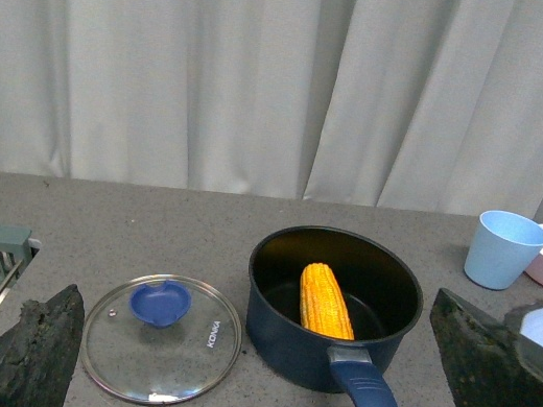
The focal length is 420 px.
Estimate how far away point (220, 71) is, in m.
0.621
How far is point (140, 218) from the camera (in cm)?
64.3
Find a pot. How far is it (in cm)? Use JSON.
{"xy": [381, 293], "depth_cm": 47.2}
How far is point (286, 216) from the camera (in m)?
0.673
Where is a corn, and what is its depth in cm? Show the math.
Pixel: (324, 312)
Edges: (301, 310), (342, 299)
Span in pixels = √((342 − 301)² + (310 − 299)²) = 42 px
True span ≈ 4.4 cm
Depth = focal length × true span / span in pixels = 420 × 4.4 / 42 = 44.0 cm
